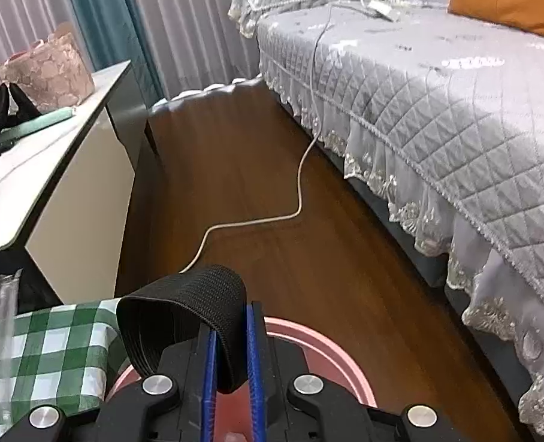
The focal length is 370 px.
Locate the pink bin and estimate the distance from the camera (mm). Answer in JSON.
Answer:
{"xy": [328, 348], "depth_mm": 316}

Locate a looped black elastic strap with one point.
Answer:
(190, 306)

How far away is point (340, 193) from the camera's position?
98.2cm

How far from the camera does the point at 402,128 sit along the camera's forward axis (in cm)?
52.8

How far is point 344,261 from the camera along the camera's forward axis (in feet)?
2.553

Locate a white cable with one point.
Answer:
[262, 220]

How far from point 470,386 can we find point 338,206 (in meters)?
0.559

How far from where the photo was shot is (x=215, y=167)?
1.243m

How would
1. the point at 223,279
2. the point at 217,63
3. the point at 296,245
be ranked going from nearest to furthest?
1. the point at 223,279
2. the point at 296,245
3. the point at 217,63

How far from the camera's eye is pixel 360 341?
2.015 ft

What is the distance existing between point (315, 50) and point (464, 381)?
0.764 meters

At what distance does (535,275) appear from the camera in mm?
311

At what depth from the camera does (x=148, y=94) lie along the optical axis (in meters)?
1.993

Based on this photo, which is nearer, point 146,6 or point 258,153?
point 258,153

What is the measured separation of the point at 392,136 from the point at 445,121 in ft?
0.497

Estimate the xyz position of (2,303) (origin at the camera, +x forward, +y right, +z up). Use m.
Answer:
(0.171, -0.158, -0.049)

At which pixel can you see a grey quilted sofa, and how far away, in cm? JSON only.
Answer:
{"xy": [501, 121], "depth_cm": 33.1}

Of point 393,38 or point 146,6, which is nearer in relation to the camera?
point 393,38

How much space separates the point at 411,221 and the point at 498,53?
0.352m

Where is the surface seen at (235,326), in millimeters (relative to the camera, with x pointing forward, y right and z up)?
(120, -12, -35)

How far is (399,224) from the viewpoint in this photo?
669mm
